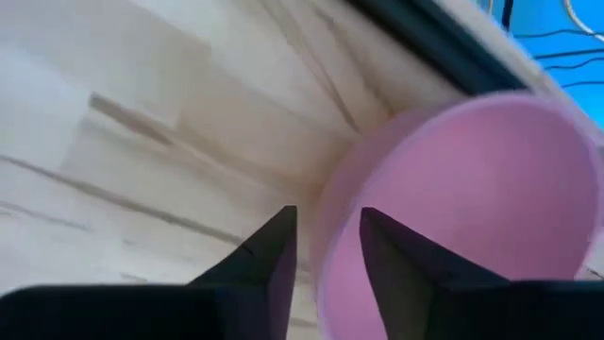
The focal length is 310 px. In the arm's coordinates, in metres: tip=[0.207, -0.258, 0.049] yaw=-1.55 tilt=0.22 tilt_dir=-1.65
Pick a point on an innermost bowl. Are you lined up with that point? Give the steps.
Innermost bowl: at (485, 180)
Going straight down, the gripper lands at: (294, 160)
Error right in the picture ≈ 0.107 m
Error up in the picture ≈ -0.012 m
Picture right, in the arm's axes = (cos(yaw), sin(yaw)) = (cos(-1.55), sin(-1.55)) = (0.021, -1.000)
Picture up, in the arm's axes = (-sin(yaw), cos(yaw)) = (1.000, 0.021)
Move = error right × picture right + error up × picture up = 0.107 × (0.021, -1.000) + (-0.012) × (1.000, 0.021) = (-0.010, -0.107) m
Target = tip + move = (0.207, -0.258) + (-0.010, -0.107) = (0.197, -0.365) m
Distance to move = √((-0.010)² + (-0.107)²) = 0.107 m
Lined up (within 0.02 m)? 0.107 ≥ 0.02, so no
